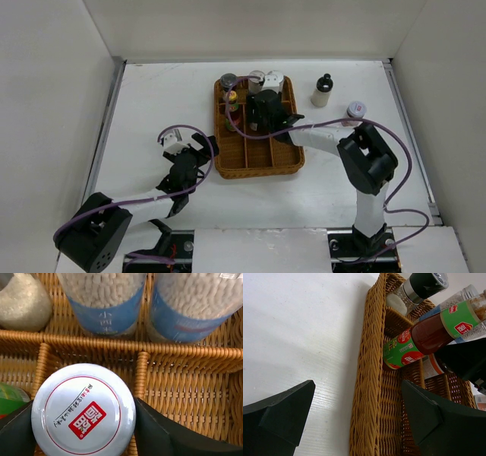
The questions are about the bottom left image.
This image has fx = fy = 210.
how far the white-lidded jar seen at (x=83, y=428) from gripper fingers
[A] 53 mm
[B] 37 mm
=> B
